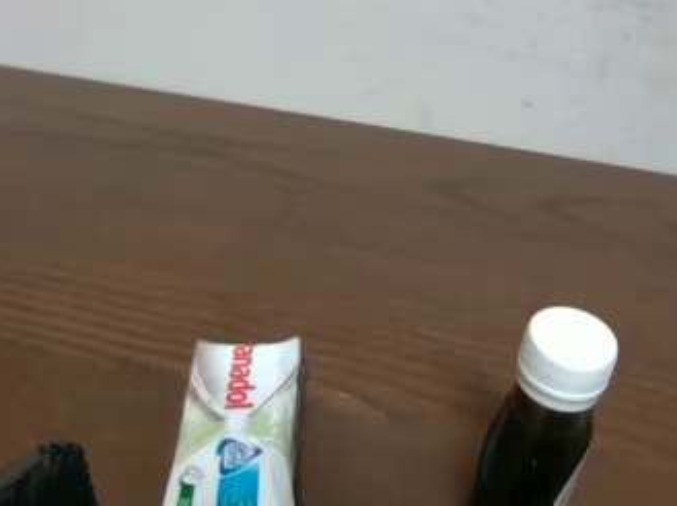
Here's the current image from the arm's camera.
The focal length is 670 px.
Input: Would a leftward sideways sweep of the gripper, in the camera's view, be the direction that could clip the white cap seen at (568,344)?
Output: No.
Input: Coming at the dark bottle seen at (538,441) from the side opposite the gripper: is that from the right or left in the image?
Output: Right.
